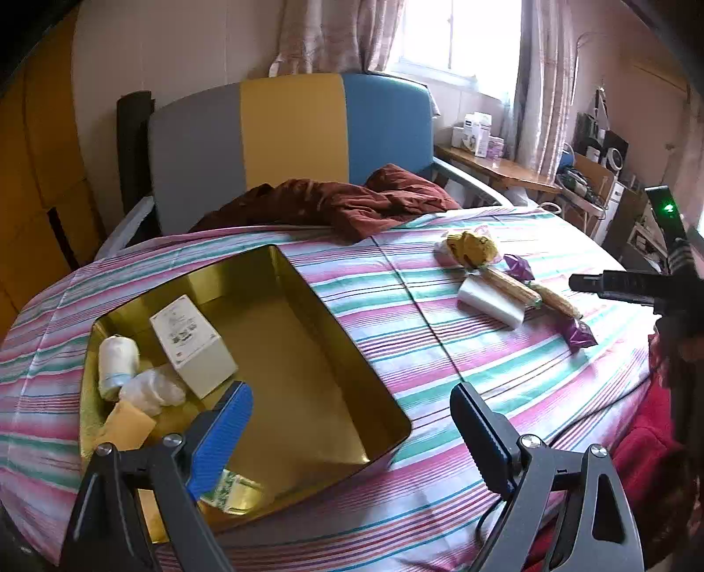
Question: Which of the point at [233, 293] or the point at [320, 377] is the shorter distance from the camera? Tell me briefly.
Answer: The point at [320, 377], I think.

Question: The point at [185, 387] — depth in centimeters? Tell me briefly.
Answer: Estimated at 21.6 centimeters.

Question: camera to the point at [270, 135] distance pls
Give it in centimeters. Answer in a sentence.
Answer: I'd estimate 76.9 centimeters.

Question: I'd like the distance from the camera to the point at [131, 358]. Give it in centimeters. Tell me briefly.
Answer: Roughly 22.3 centimeters from the viewpoint.

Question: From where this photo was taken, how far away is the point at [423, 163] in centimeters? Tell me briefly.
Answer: Depth: 96.4 centimeters.

